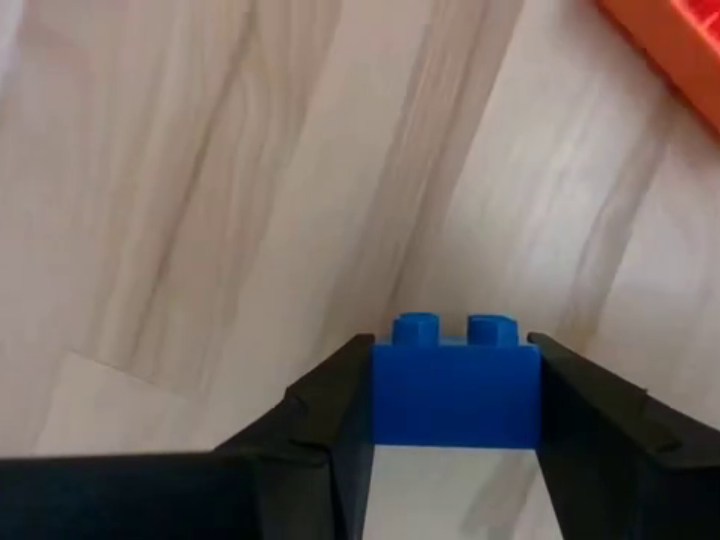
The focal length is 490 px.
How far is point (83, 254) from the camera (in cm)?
14.4
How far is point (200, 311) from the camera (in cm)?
14.0
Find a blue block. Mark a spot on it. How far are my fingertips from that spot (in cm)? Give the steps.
Where the fingertips would meet: pixel (458, 355), depth ≈ 10.9 cm
Blue block: pixel (455, 384), depth ≈ 8.9 cm
Ahead = object depth − fingertip depth = 8.9 − 10.9 = -2.0 cm
Right of the fingertips ≈ -0.2 cm
Down from the fingertips ≈ 0.2 cm
Distance = √(ahead² + right² + down²) = √((-2.0)² + (-0.2)² + 0.2²) = 2.0 cm
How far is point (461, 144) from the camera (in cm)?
13.1
